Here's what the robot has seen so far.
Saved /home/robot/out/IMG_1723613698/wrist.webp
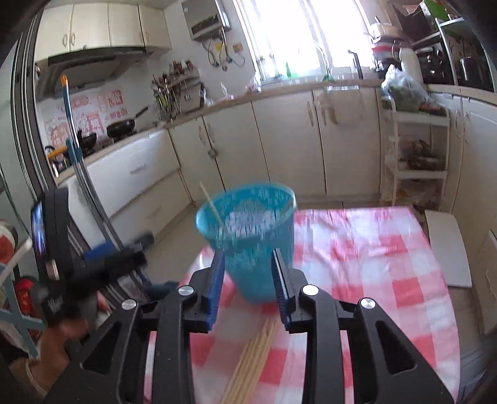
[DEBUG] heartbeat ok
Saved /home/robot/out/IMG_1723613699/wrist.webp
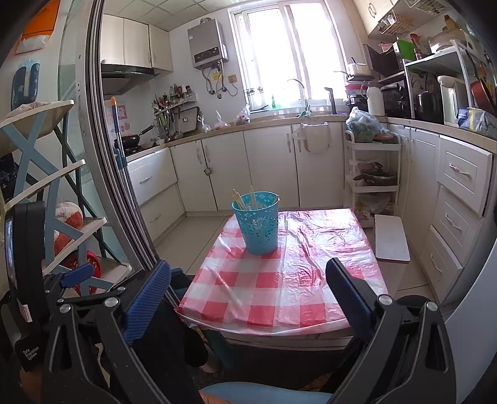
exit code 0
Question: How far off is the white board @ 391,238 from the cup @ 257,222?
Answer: around 67.2cm

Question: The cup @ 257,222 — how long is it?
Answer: around 19.2cm

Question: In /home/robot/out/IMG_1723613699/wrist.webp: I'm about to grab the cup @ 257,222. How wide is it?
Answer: around 11.5cm

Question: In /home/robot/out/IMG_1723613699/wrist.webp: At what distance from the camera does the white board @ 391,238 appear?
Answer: around 69.5cm

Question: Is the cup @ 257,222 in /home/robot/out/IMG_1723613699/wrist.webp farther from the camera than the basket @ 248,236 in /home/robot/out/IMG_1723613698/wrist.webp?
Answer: yes

